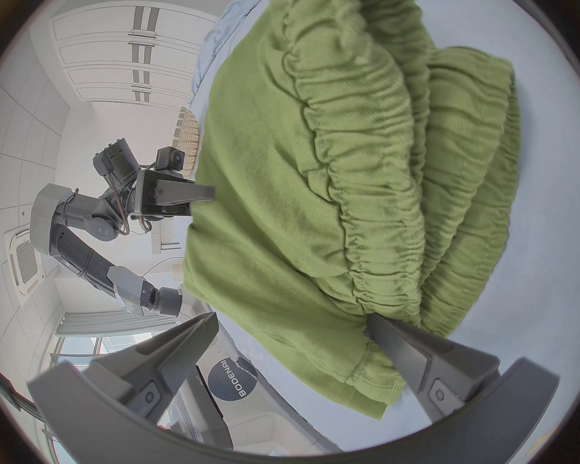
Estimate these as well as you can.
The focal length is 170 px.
Operator: If I drew a straight line from pixel (251, 373) to pixel (150, 325), how long would it be? Use m. A rough figure will do. Just the number.
Robot: 4.0
Operator: Tell me how far into the scene pixel (251, 373) sits, measured from the camera. Use m. A rough figure will do. Just the number.
Robot: 0.2
Operator: distance from camera to pixel (150, 325)? Use m. A rough figure will do. Just the number.
Robot: 2.5
Operator: Is it pixel (227, 274) or pixel (163, 323) that's closer to the camera?
Robot: pixel (227, 274)
